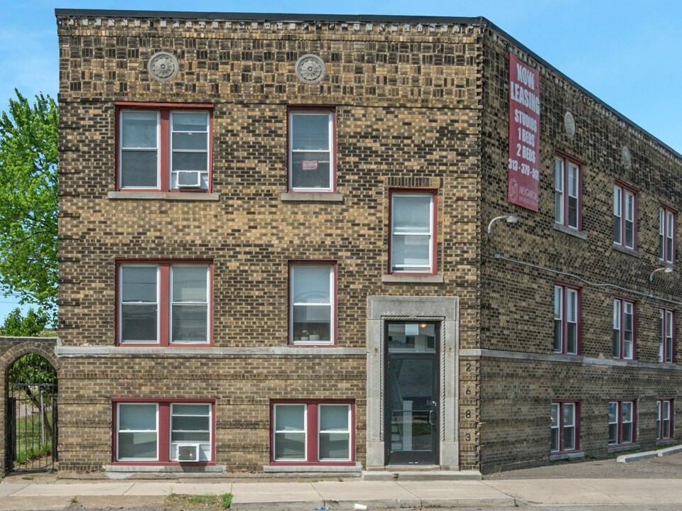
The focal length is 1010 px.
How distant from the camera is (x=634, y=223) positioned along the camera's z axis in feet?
91.2

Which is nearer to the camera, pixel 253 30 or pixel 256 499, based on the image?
pixel 256 499

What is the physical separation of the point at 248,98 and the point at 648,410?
50.5 ft

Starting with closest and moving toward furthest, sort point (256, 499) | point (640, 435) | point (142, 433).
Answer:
point (256, 499), point (142, 433), point (640, 435)

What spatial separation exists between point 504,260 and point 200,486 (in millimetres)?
7857

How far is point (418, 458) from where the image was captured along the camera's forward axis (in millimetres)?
19893

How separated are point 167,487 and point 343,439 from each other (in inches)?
146

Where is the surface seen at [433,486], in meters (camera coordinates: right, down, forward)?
(1.70, 4.24, 18.50)

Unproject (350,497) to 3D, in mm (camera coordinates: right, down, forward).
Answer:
(159, 4025, 16750)

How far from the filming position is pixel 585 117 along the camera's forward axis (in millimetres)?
24854

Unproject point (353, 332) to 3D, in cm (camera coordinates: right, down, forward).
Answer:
(24, 151, 1980)

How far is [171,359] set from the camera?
1946 cm

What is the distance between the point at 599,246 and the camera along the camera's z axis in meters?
25.6

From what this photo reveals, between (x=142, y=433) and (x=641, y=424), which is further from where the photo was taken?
(x=641, y=424)

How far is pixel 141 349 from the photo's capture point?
63.6 ft

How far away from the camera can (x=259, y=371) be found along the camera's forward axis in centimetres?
1958

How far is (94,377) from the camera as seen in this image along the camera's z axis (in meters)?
19.3

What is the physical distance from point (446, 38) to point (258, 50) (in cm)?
378

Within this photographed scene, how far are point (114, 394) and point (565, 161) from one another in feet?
39.0

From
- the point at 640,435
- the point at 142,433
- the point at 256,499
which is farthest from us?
the point at 640,435

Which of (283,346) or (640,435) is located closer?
(283,346)

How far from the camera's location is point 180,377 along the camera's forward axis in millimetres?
19463

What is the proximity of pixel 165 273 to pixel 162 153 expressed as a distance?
2.34 meters
